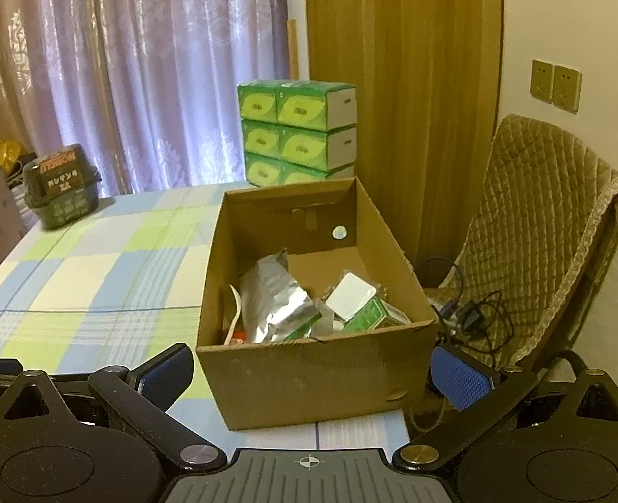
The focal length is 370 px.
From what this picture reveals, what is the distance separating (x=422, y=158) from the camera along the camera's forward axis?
0.94m

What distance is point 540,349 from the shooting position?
26.36 inches

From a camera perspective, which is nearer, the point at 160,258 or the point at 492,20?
the point at 160,258

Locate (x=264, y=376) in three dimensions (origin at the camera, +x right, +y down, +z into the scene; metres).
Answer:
(-0.039, 0.111, 0.322)

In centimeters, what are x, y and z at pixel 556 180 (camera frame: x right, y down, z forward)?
(48.7, -14.1, 61.6)

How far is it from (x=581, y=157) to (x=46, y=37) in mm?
2052

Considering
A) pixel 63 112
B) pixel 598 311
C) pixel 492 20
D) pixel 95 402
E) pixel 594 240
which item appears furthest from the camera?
pixel 63 112

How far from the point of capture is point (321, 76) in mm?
808

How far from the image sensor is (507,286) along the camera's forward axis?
31.06 inches

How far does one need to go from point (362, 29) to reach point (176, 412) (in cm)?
83.2

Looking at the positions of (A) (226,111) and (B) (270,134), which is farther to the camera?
(A) (226,111)

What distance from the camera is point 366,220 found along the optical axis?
0.56 m

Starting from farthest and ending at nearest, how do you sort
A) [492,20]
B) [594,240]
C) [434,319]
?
[492,20], [594,240], [434,319]

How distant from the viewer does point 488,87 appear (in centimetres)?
84.3

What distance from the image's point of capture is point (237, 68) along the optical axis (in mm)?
1515

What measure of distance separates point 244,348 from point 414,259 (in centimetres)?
90.4

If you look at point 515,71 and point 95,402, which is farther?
point 515,71

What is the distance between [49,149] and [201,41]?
94.8cm

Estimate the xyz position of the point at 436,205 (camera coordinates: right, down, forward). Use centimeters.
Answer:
(36.3, -13.1, 102.6)

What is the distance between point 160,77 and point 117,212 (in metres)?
0.98

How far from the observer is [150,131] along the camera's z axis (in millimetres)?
1612

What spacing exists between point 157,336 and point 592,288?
774mm

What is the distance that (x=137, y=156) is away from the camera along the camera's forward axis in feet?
5.46
